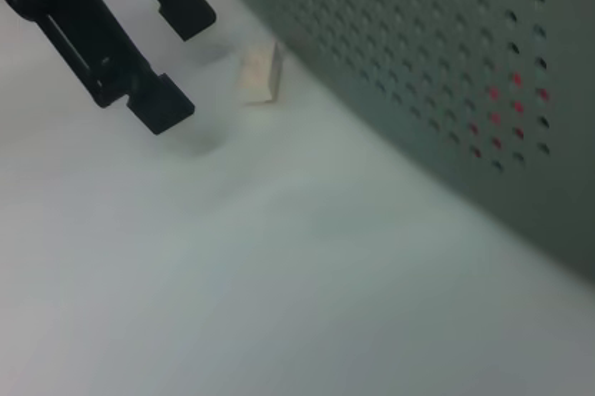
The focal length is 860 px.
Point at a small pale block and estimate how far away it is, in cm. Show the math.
Position in the image: (262, 60)
Endpoints: (241, 72), (281, 72)
Span in pixels = 281 − 241 = 40 px
True span ≈ 1.8 cm
Depth = focal length × true span / span in pixels = 860 × 1.8 / 40 = 38.7 cm
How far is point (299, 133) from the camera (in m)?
0.371
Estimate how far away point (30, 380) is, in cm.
31.7
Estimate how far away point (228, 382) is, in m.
0.297
